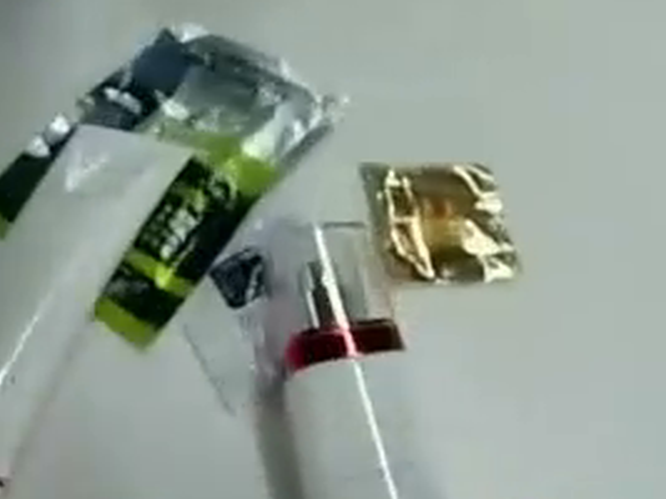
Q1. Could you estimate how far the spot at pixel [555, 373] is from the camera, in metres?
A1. 0.203 m from the camera.

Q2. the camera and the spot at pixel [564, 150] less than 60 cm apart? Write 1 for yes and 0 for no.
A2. 1

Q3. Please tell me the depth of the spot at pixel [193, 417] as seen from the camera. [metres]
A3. It's roughly 0.176 m from the lens.

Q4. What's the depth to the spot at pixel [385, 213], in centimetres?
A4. Close to 23.1 cm.

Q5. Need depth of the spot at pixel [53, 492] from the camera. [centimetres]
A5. 15.3 cm, roughly.

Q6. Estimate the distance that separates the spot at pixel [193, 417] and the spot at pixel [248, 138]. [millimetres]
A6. About 129 mm.

